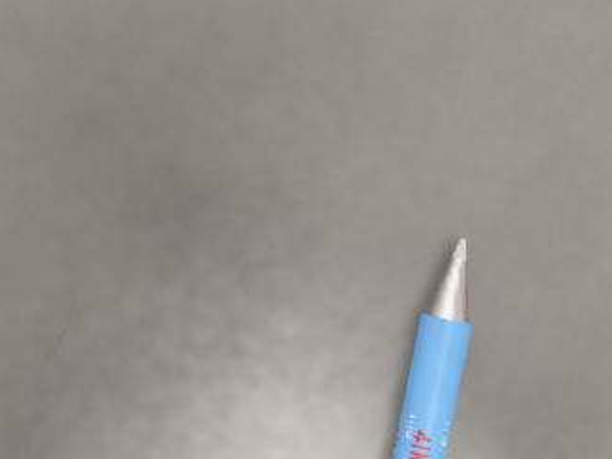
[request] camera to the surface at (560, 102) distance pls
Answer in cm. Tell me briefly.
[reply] 18.2 centimetres, roughly.
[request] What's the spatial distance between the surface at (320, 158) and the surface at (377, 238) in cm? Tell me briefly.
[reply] roughly 1.8 centimetres
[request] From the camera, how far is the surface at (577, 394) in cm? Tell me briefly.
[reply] About 18.2 centimetres.
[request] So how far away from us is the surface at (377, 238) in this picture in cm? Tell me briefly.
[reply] 17.9 centimetres or so.
